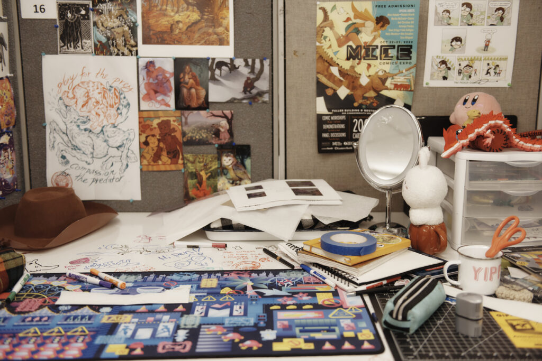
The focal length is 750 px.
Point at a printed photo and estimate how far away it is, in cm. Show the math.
Pixel: (239, 80)
Edges: (208, 78), (269, 81)
Size in the image = sqrt((269 - 208)^2 + (81 - 78)^2) = 61 px
Physical size ≈ 16.6 cm
Distance from the camera = focal length * physical size / size in the image = 750 * 16.6 / 61 = 204.1 cm
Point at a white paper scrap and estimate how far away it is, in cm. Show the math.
Pixel: (125, 298)
Edges: (54, 303), (189, 295)
Size in the image = sqrt((189 - 54)^2 + (303 - 295)^2) = 135 px
Physical size ≈ 27.5 cm
Distance from the camera = focal length * physical size / size in the image = 750 * 27.5 / 135 = 152.8 cm
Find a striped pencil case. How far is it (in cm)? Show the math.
Pixel: (413, 305)
Edges: (385, 327), (440, 283)
Size in the image = sqrt((440 - 385)^2 + (327 - 283)^2) = 70 px
Physical size ≈ 13.4 cm
Distance from the camera = focal length * physical size / size in the image = 750 * 13.4 / 70 = 143.6 cm
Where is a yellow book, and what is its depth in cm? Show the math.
Pixel: (351, 260)
Edges: (304, 249), (409, 243)
Size in the image = sqrt((409 - 304)^2 + (249 - 243)^2) = 105 px
Physical size ≈ 23.5 cm
Distance from the camera = focal length * physical size / size in the image = 750 * 23.5 / 105 = 167.9 cm
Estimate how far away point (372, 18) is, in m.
2.030
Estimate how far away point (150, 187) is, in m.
2.134
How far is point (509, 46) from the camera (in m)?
2.037
